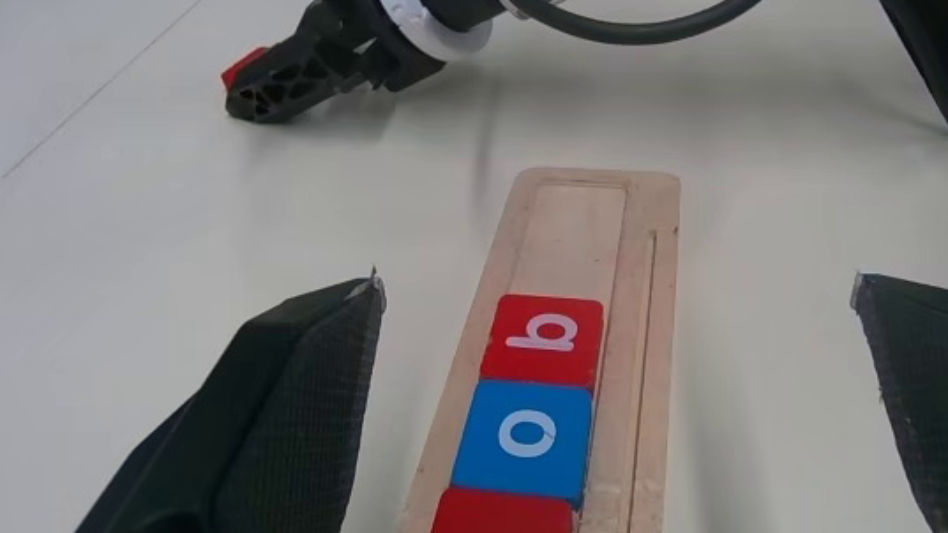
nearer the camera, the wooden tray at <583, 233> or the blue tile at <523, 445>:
The blue tile.
